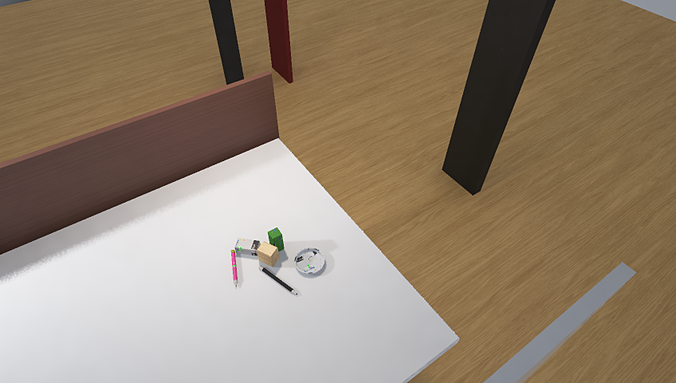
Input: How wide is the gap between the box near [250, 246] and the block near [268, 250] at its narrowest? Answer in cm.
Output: 1.2 cm
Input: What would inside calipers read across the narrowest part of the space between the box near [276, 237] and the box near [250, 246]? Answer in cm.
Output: 2.6 cm
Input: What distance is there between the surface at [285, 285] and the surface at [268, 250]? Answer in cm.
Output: 10.0 cm
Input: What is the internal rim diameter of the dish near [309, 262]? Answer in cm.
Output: 7.5 cm
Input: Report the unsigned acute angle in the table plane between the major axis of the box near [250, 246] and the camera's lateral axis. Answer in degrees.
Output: 9°
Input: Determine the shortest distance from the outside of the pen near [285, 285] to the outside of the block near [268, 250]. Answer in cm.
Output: 1.2 cm
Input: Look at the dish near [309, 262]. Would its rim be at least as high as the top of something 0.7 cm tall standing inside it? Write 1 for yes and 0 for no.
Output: 1
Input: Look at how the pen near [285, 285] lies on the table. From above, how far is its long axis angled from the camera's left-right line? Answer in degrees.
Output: 37°
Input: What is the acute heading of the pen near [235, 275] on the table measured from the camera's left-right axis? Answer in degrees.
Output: 76°
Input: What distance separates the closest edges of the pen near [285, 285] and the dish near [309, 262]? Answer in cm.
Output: 4.9 cm
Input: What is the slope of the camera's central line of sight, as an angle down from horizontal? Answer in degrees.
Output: 48°
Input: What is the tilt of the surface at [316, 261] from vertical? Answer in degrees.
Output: 90°
